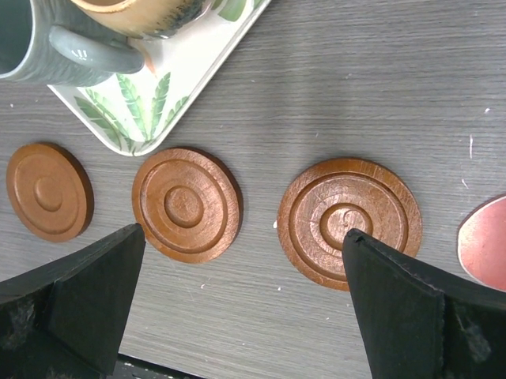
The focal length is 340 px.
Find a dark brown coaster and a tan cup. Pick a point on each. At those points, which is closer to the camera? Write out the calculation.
Dark brown coaster: pixel (346, 195), depth ≈ 26.2 cm
Tan cup: pixel (141, 19), depth ≈ 20.1 cm
Depths: 20.1 < 26.2
Closer to the camera: tan cup
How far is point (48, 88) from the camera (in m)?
0.34
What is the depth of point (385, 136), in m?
0.25
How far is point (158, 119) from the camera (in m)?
0.30
